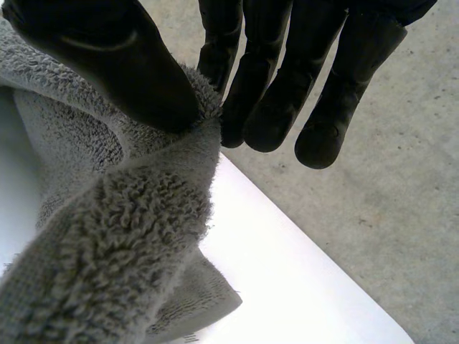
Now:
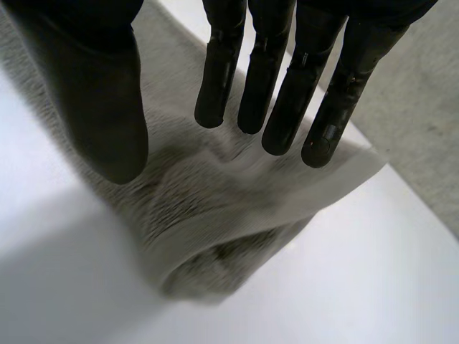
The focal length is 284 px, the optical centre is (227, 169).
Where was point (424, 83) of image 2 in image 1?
[347, 179]
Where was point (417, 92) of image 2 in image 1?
[342, 187]
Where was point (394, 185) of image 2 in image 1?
[337, 284]
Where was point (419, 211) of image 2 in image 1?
[366, 311]
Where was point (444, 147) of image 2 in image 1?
[376, 238]
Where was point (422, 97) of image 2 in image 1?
[348, 192]
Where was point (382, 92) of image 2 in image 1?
[312, 188]
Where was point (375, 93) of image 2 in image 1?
[306, 189]
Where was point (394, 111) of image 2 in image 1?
[326, 205]
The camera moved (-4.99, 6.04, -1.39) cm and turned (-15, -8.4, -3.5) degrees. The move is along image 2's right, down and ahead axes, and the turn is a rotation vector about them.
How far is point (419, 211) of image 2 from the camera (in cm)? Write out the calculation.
Same point in image 1: (366, 311)
Lens distortion: small
Without the rotation = (366, 311) rotated by (15, 8.4, 3.5) degrees = (398, 244)
Disparity in y = 244 - 211 = 33 px
Pixels from centre = 244 - 169 = 75 px
Depth = (focal length * move down - pixels from centre * move ahead) / disparity = (284 * 6.04 - 75 * (-1.39)) / 33 = (1715.36 - (-104.25)) / 33 = 1819.61 / 33 = 55.1 cm
